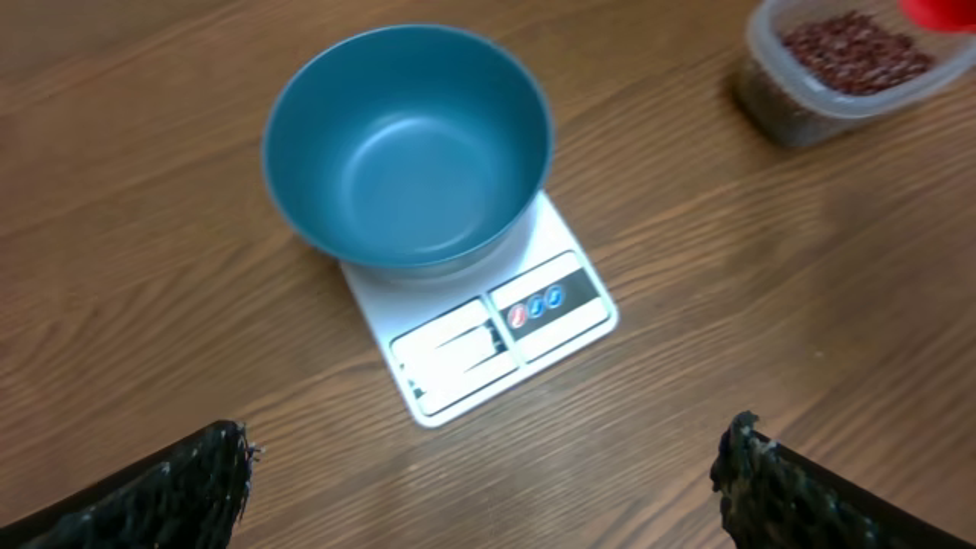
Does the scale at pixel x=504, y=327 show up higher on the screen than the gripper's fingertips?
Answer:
yes
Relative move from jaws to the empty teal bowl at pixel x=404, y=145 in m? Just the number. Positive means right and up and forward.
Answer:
-0.060, 0.000, 0.286
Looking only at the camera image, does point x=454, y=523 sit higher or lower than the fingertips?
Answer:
lower
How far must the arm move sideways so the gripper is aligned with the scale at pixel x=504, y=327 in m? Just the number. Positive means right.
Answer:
0.010
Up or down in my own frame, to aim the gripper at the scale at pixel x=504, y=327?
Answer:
down
